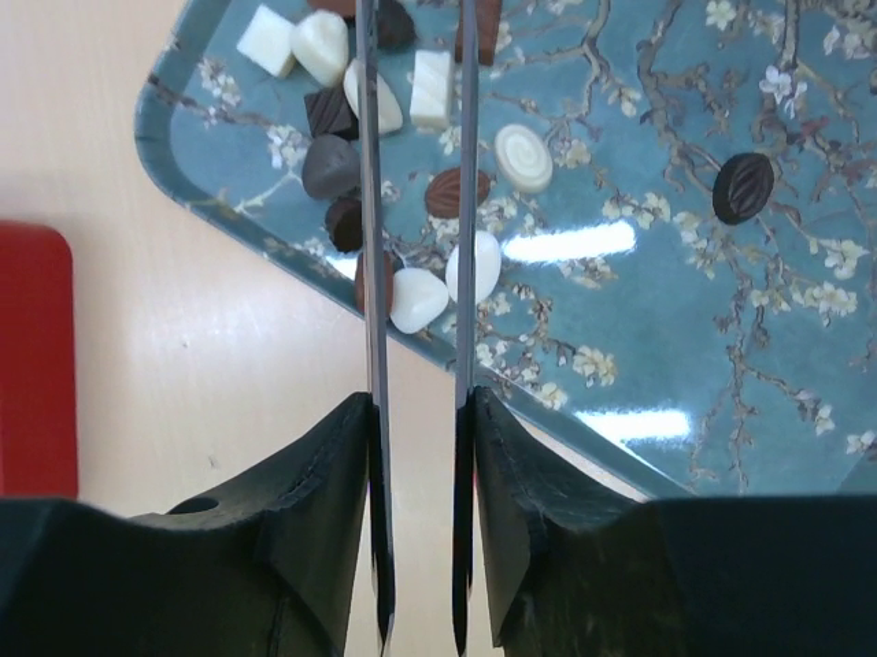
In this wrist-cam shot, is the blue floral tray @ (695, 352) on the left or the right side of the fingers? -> right
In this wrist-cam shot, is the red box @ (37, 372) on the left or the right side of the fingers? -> left
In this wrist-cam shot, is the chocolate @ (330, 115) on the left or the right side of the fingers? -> left
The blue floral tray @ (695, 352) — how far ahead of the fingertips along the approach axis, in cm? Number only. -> 9.5
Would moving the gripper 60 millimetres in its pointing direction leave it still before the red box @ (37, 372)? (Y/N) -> Y
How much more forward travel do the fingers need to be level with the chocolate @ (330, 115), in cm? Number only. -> 18.5
